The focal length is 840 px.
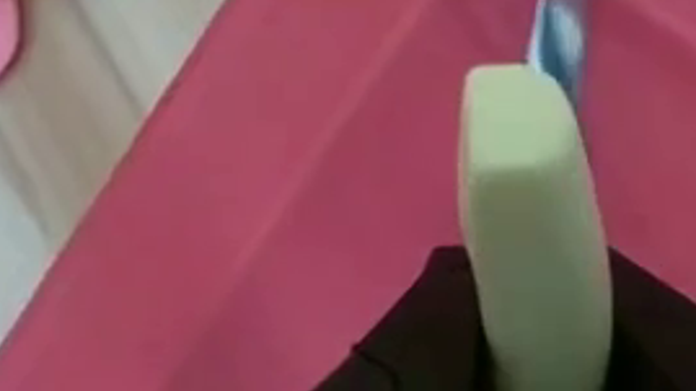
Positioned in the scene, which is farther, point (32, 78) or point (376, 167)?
point (32, 78)

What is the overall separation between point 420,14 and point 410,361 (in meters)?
0.123

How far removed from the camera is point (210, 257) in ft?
0.669

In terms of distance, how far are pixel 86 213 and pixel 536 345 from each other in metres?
0.157

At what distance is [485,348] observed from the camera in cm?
8.2

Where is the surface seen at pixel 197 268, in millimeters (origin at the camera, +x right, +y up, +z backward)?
(-34, -17, -205)

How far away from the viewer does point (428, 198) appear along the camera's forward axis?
18.6 centimetres

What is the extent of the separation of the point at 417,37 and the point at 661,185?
6.2cm

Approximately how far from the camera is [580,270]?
0.075m

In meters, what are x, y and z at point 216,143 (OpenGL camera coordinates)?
(-0.030, 0.012, -0.200)

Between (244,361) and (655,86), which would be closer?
(655,86)

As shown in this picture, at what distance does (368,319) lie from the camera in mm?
193

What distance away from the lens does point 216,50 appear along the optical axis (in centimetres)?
19.8

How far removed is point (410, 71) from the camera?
7.25 inches

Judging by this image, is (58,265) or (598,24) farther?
(58,265)

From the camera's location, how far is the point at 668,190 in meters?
0.170

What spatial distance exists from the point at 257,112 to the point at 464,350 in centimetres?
13.0

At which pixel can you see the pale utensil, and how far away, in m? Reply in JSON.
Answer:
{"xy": [529, 226], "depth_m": 0.073}
